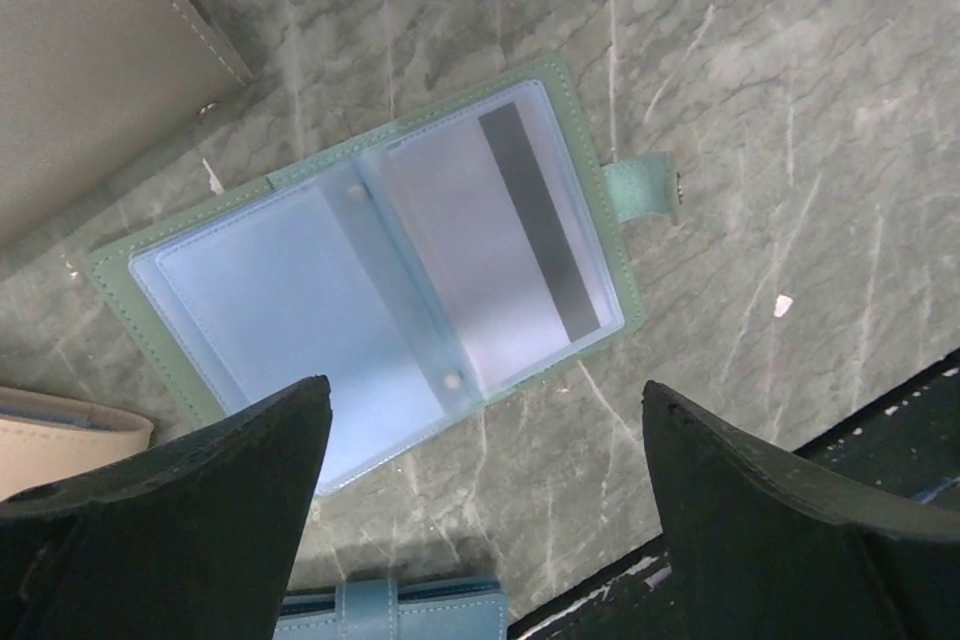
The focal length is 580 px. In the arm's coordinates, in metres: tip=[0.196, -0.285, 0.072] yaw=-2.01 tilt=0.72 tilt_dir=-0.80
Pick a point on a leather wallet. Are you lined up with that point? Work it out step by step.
Leather wallet: pixel (83, 74)
Where the gripper would land if lowered vertically: (446, 342)
Gap right in the image ≈ -0.093 m
Gap up in the image ≈ 0.079 m
Image right, in the arm's axes = (cos(yaw), sin(yaw)) = (cos(-2.01), sin(-2.01)) = (-0.425, -0.905)
Image up, in the arm's axes = (-sin(yaw), cos(yaw)) = (0.905, -0.425)
Move = gap right * image right + gap up * image up = -0.093 * (-0.425, -0.905) + 0.079 * (0.905, -0.425) = (0.111, 0.051) m
Goal = tip + move = (0.196, -0.285) + (0.111, 0.051) = (0.307, -0.234) m
Length of the move = sqrt(0.111^2 + 0.051^2) = 0.122 m
Lined up (within 0.02 m)? 0.122 >= 0.02, so no
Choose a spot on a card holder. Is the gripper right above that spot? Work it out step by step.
Card holder: pixel (404, 270)
Where the gripper would land if lowered vertically: (446, 342)
Gap right in the image ≈ -0.014 m
Gap up in the image ≈ 0.025 m
Image right, in the arm's axes = (cos(yaw), sin(yaw)) = (cos(-2.01), sin(-2.01)) = (-0.425, -0.905)
Image up, in the arm's axes = (-sin(yaw), cos(yaw)) = (0.905, -0.425)
Move = gap right * image right + gap up * image up = -0.014 * (-0.425, -0.905) + 0.025 * (0.905, -0.425) = (0.029, 0.002) m
Goal = tip + move = (0.196, -0.285) + (0.029, 0.002) = (0.225, -0.283) m
Length of the move = sqrt(0.029^2 + 0.002^2) = 0.029 m
Lined up (within 0.02 m)? 0.029 >= 0.02, so no
